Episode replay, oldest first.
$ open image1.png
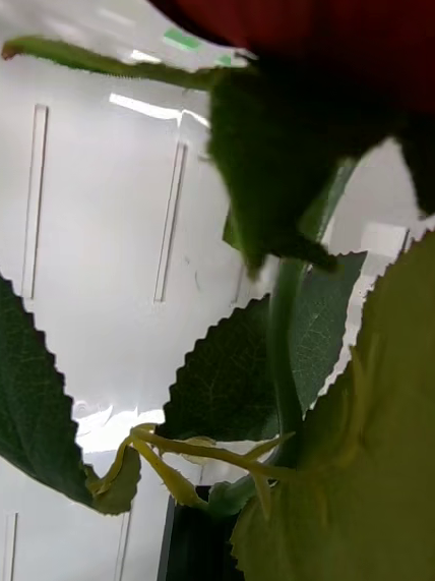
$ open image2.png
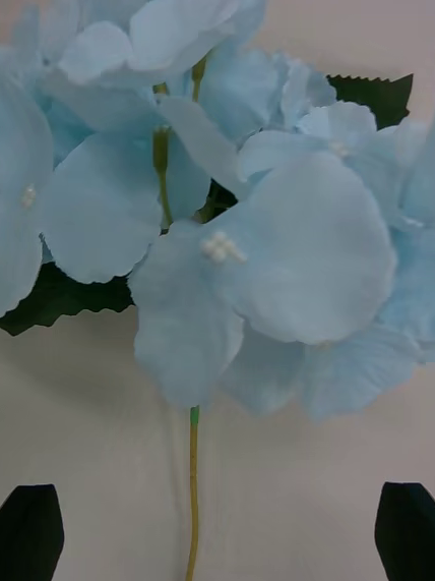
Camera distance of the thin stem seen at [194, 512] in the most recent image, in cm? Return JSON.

{"value_cm": 18.3}

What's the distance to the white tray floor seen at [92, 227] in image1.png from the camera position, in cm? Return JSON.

{"value_cm": 17.1}

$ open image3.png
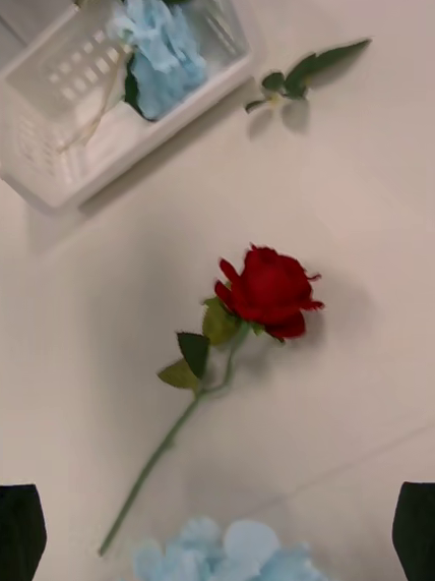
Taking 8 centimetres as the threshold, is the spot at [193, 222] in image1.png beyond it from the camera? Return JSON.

{"value": true}

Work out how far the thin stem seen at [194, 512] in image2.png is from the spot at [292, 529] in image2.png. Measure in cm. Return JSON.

{"value_cm": 4.8}

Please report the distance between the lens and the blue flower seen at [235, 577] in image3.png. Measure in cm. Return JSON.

{"value_cm": 22.9}

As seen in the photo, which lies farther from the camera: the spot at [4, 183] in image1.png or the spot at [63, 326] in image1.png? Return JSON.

{"value": "spot at [63, 326] in image1.png"}

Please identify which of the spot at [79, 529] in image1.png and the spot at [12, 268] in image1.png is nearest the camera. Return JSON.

{"value": "spot at [12, 268] in image1.png"}

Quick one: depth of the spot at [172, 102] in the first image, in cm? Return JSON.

{"value_cm": 17.6}

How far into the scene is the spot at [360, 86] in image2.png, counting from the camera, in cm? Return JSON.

{"value_cm": 17.7}

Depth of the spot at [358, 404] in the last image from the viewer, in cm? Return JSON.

{"value_cm": 30.7}

